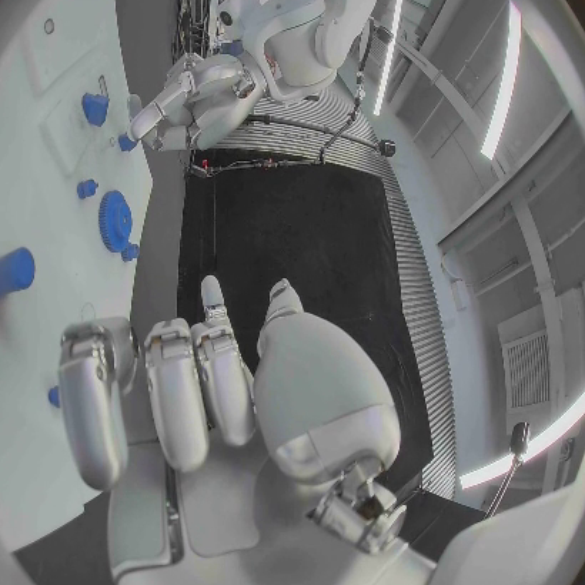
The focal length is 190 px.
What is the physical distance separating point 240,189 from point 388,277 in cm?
106.2

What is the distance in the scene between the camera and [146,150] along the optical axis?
24.3cm

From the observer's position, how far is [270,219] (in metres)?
0.996

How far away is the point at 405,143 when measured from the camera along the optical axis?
6.963ft

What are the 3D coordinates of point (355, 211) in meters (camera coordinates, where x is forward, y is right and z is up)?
(1.261, 0.444, 0.446)

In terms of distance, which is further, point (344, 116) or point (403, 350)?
point (344, 116)

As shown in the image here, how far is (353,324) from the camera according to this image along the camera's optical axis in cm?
106.1

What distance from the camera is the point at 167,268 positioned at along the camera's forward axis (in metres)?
0.409

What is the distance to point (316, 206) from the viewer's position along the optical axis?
1130 mm

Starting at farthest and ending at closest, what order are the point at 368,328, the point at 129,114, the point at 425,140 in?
the point at 425,140, the point at 368,328, the point at 129,114

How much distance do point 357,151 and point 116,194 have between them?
1814mm

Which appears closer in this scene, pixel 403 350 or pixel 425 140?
pixel 403 350

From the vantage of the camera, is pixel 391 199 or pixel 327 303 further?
pixel 391 199

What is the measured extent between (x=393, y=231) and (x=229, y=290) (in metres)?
1.293

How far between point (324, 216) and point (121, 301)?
3.634 ft

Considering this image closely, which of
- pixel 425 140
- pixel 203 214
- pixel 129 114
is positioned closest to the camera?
pixel 129 114

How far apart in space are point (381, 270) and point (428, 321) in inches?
23.47

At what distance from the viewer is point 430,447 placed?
1.055 m

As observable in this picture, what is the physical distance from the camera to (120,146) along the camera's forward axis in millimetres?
160

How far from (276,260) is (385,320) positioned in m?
0.768

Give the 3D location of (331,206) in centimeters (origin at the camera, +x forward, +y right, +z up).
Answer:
(117.9, 25.5, 44.1)

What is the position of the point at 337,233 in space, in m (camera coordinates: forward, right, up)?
(1.151, 0.278, 0.291)

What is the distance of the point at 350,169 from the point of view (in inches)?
53.31
